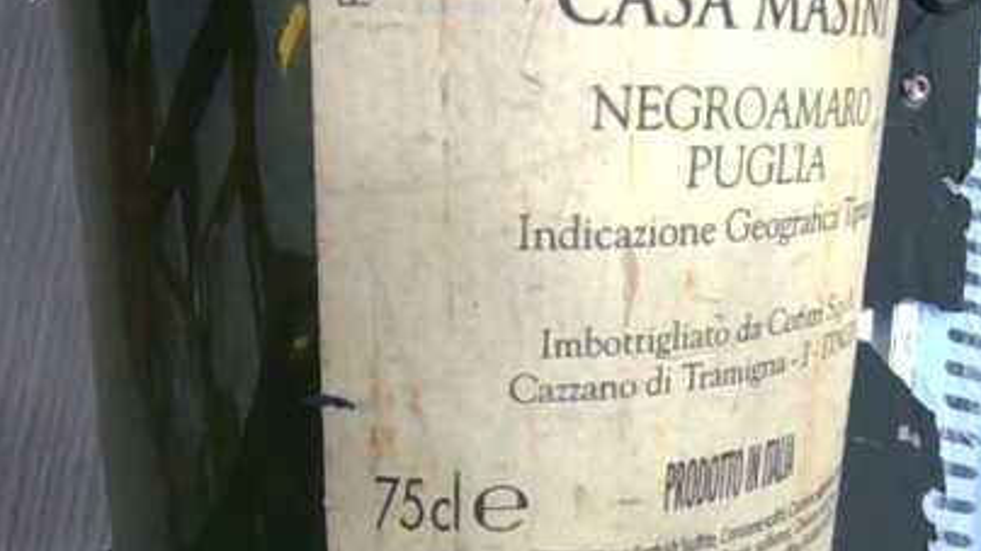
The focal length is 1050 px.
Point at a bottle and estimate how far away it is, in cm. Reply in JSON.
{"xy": [477, 71], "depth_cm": 6.6}
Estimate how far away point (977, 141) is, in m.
0.354
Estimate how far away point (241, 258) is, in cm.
7.3
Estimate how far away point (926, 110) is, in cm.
34.5
